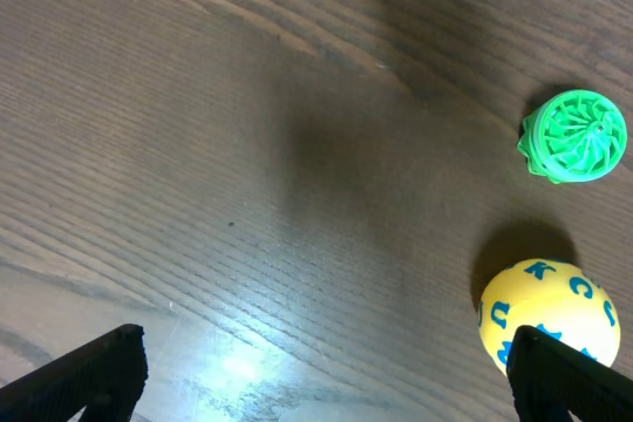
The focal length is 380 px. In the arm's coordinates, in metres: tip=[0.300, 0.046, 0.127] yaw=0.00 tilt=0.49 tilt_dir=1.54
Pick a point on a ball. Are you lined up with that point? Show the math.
Ball: at (542, 294)
Going straight down, the gripper lands at: (315, 275)
Gap right in the picture ≈ 0.106 m
Gap up in the picture ≈ -0.001 m
Picture right, in the arm's axes = (cos(yaw), sin(yaw)) = (cos(0.00), sin(0.00)) = (1.000, 0.000)
Picture up, in the arm's axes = (-sin(yaw), cos(yaw)) = (0.000, 1.000)
Move = gap right · picture right + gap up · picture up = 0.106 · (1.000, 0.000) + (-0.001) · (0.000, 1.000) = (0.106, -0.001) m
Target = tip + move = (0.300, 0.046) + (0.106, -0.001) = (0.406, 0.045) m
Length of the move = √(0.106² + (-0.001)²) = 0.106 m
Lined up (within 0.02 m)? 0.106 ≥ 0.02, so no
